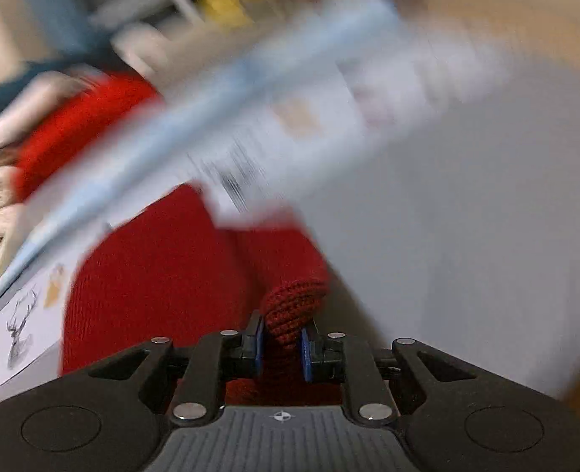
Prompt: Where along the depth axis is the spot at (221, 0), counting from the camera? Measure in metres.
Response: Approximately 1.157 m

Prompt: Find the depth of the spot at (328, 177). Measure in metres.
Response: Approximately 0.390 m

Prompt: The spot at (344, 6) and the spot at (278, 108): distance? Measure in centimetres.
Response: Approximately 51.0 cm

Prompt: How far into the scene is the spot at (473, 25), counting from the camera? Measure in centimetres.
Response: Approximately 55.4 cm

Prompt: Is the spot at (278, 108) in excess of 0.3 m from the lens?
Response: Yes

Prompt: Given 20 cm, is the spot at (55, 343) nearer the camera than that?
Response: No

